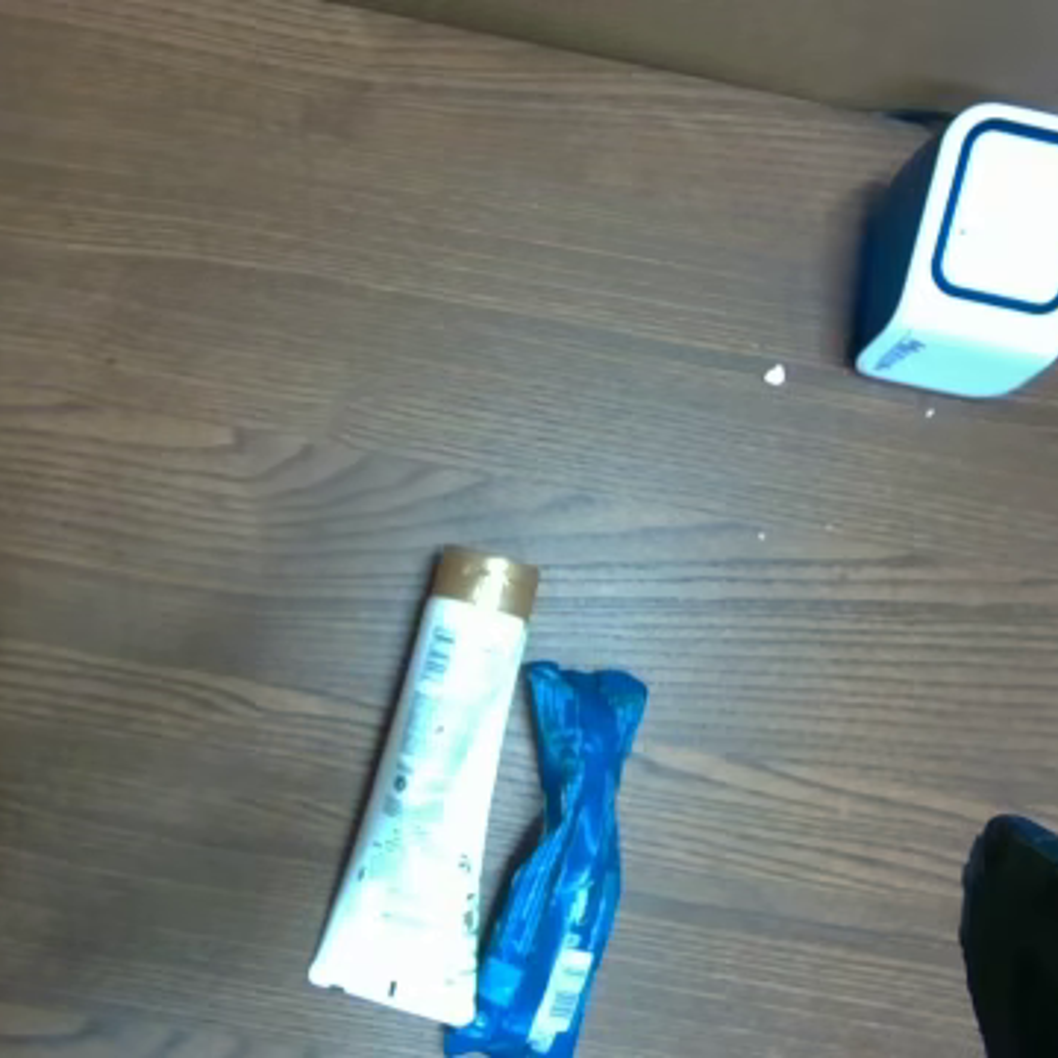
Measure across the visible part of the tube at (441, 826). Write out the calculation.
True size ≈ 21.0 cm
Edge pixels: (388, 1003), (521, 564)
Size in the image = √((521 − 388)² + (1003 − 564)²) = 459 px
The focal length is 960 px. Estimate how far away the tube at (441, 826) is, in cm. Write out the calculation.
Depth = focal length × true size ÷ size in the image = 960 × 21.0 ÷ 459 = 43.9 cm
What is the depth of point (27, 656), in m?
0.462
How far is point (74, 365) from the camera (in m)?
0.488
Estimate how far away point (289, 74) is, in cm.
52.5
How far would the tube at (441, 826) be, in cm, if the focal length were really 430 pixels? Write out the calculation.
Depth = focal length × true size ÷ size in the image = 430 × 21.0 ÷ 459 = 19.7 cm
